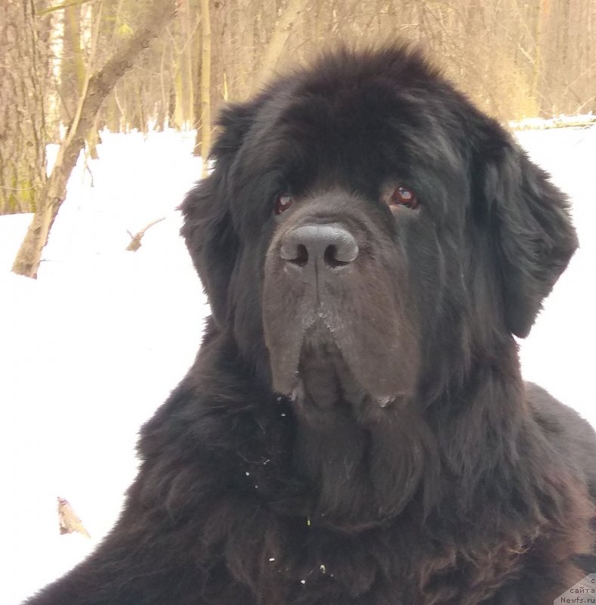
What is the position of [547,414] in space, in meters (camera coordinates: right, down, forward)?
(0.98, 0.44, 2.80)

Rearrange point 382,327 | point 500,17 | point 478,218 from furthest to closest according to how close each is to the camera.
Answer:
1. point 500,17
2. point 478,218
3. point 382,327

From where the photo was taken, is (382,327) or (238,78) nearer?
(382,327)

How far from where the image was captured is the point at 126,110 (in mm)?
32344

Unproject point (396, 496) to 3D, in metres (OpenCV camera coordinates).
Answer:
(0.31, 0.61, 2.23)

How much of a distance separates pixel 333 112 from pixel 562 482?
1430mm

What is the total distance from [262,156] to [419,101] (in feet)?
1.77

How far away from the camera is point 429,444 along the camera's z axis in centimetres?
227

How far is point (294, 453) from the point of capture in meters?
2.29

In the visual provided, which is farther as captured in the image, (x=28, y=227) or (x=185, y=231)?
(x=28, y=227)

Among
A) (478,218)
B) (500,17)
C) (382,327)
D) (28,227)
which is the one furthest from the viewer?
(500,17)

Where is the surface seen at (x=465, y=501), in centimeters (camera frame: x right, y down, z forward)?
(52, 62, 221)

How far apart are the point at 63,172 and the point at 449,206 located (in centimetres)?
464

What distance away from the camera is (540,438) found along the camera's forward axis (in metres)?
2.43

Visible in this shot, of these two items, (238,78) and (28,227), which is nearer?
(28,227)

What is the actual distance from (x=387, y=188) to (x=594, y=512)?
4.59 feet

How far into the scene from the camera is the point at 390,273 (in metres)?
2.06

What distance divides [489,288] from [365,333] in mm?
594

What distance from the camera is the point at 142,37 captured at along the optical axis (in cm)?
612

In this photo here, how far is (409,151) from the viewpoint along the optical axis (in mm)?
2199

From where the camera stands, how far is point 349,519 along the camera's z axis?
2191 millimetres

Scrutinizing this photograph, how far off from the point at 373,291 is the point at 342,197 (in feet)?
1.22

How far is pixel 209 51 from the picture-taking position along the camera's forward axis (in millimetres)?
7574
